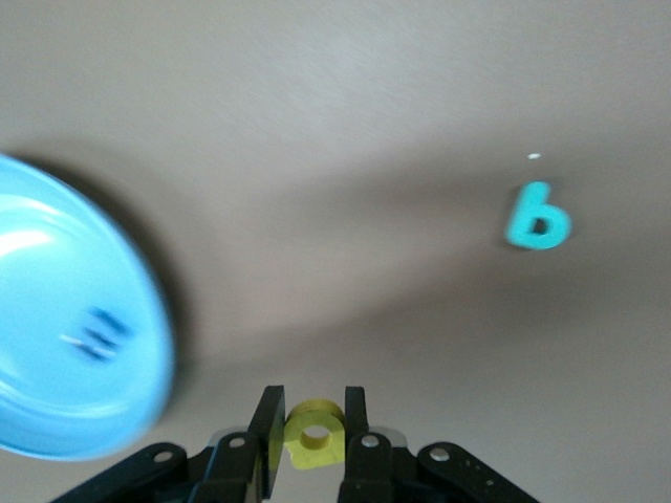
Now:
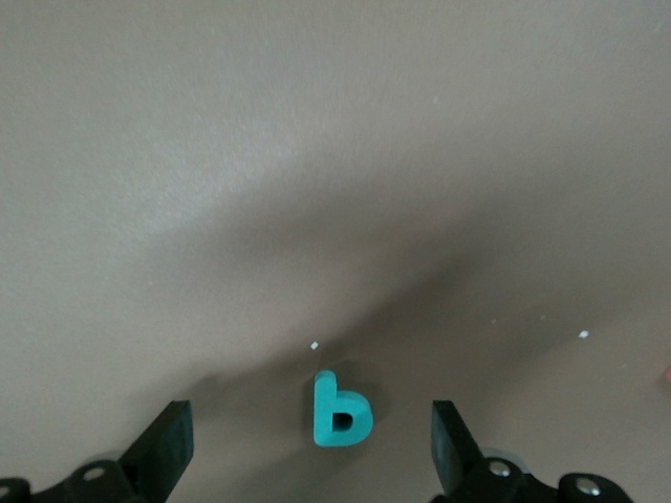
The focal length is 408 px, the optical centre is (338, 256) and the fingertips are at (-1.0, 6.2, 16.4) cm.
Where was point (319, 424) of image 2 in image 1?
[520, 223]
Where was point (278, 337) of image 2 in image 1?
[497, 147]
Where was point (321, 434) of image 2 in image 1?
[519, 232]
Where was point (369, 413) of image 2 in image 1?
[566, 221]
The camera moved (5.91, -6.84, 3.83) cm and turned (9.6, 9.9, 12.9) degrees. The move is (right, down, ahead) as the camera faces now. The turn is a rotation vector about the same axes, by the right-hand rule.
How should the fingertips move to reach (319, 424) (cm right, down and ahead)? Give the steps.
In image 1: (520, 223)
Lens distortion: small
With the camera's turn undone = (520, 223) rotated by (-9.6, -9.9, -12.9) degrees = (437, 261)
Disparity in y = 261 - 424 = -163 px
Pixels from centre = 261 - 256 = 5 px
Depth = (focal length * move down - pixels from centre * move ahead) / disparity = (408 * (-6.84) - 5 * 3.83) / (-163) = (-2790.72 - 19.15) / (-163) = -2809.87 / (-163) = 17.2 cm
Right of the camera = (x - centre x) * depth / focal length = (319 - 338) * 17.2 / 408 = -0.8 cm
Down from the camera = (y - centre y) * depth / focal length = (424 - 256) * 17.2 / 408 = 7.1 cm
From the fingertips = (right, down, depth) - fingertips = (-0.8, 7.1, 17.2) - (-1.0, 6.2, 16.4) = (0.2, 0.9, 0.8) cm
Between the fingers? maybe
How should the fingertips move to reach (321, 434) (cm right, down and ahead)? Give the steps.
In image 1: (519, 232)
Lens distortion: small
With the camera's turn undone = (519, 232) rotated by (-9.6, -9.9, -12.9) degrees = (438, 270)
Disparity in y = 270 - 434 = -164 px
Pixels from centre = 270 - 256 = 14 px
Depth = (focal length * move down - pixels from centre * move ahead) / disparity = (408 * (-6.84) - 14 * 3.83) / (-164) = (-2790.72 - 53.62) / (-164) = -2844.34 / (-164) = 17.3 cm
Right of the camera = (x - centre x) * depth / focal length = (321 - 338) * 17.3 / 408 = -0.7 cm
Down from the camera = (y - centre y) * depth / focal length = (434 - 256) * 17.3 / 408 = 7.5 cm
From the fingertips = (right, down, depth) - fingertips = (-0.7, 7.5, 17.3) - (-1.0, 6.2, 16.4) = (0.3, 1.3, 0.9) cm
Between the fingers? maybe
